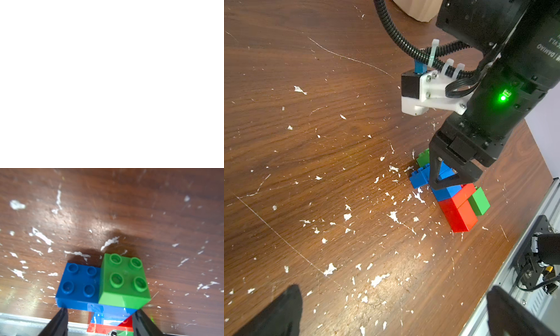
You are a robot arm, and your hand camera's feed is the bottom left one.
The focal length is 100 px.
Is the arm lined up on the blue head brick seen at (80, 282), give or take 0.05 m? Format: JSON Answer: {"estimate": true}
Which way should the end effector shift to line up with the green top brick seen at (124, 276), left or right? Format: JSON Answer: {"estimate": "right"}
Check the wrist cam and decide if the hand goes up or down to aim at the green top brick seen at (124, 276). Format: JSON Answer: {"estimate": "up"}
